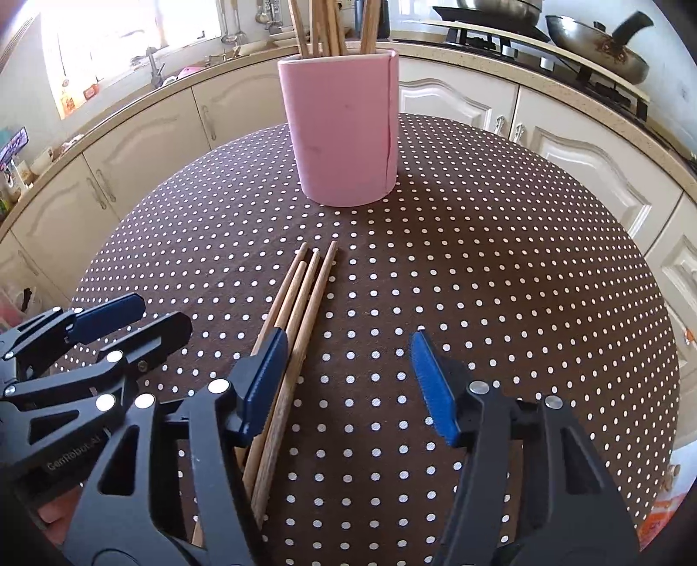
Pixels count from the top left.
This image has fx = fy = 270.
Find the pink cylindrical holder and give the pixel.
(x=343, y=130)
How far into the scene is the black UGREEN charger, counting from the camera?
I'd need a view that shows the black UGREEN charger, and this one doesn't.
